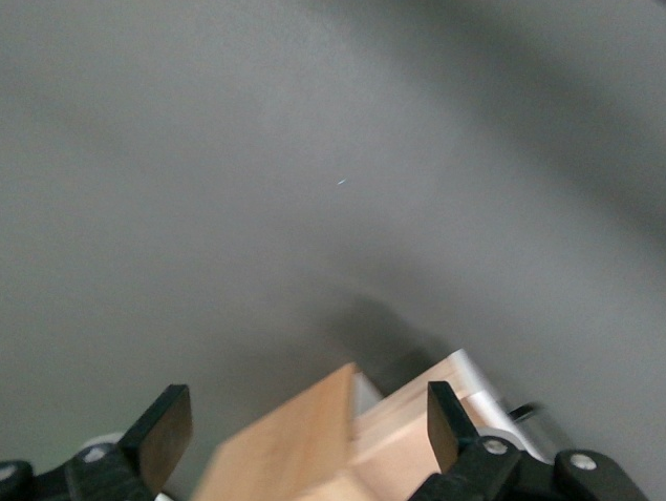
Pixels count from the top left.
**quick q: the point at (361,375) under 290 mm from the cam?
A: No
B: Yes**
A

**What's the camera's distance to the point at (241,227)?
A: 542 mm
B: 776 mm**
A

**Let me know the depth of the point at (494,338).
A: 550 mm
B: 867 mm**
A

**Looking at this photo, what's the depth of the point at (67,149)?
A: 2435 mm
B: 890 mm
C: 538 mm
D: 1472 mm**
C

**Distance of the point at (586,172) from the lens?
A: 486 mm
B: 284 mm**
A

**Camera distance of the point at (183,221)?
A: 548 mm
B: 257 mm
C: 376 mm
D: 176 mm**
A

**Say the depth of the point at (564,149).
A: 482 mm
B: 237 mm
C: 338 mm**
A

